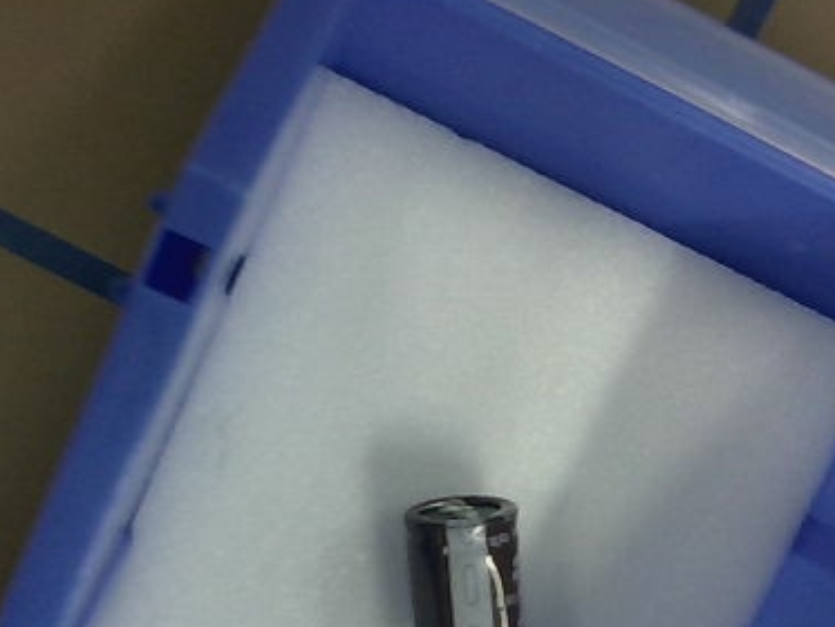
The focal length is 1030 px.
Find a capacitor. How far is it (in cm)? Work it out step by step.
Pixel: (460, 536)
Edge pixels: (413, 606), (518, 599)
Span in the image = sqrt((518 - 413)^2 + (606 - 599)^2) = 105 px
Physical span ≈ 2.9 cm
Distance = focal length * physical span / span in the image = 1030 * 2.9 / 105 = 28.4 cm
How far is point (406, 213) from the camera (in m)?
0.289
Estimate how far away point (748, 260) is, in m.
0.291
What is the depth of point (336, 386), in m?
0.294
